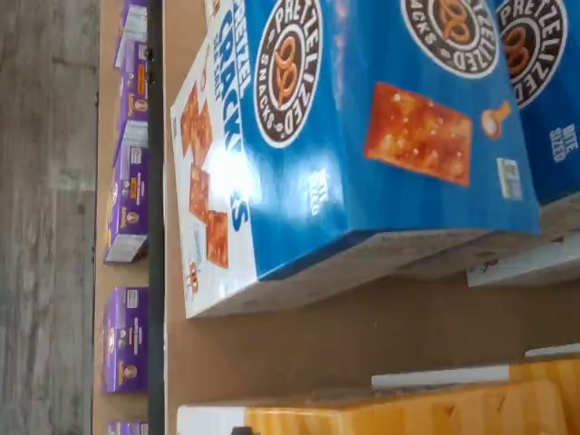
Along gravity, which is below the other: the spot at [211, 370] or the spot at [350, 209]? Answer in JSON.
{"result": "spot at [211, 370]"}

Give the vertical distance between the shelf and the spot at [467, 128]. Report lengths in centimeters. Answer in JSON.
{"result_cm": 21.7}

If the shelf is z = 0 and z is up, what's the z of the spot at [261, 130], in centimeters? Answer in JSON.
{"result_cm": 15.2}

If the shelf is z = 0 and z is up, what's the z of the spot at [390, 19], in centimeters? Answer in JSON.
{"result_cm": 21.7}

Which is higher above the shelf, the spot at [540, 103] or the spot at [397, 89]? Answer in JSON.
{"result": "spot at [397, 89]"}

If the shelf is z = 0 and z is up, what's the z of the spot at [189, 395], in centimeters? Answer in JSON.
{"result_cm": 0.0}

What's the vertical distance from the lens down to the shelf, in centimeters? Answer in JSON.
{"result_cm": 33.8}

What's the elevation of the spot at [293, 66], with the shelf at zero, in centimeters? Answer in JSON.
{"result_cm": 18.2}

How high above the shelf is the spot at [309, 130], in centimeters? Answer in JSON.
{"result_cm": 19.1}

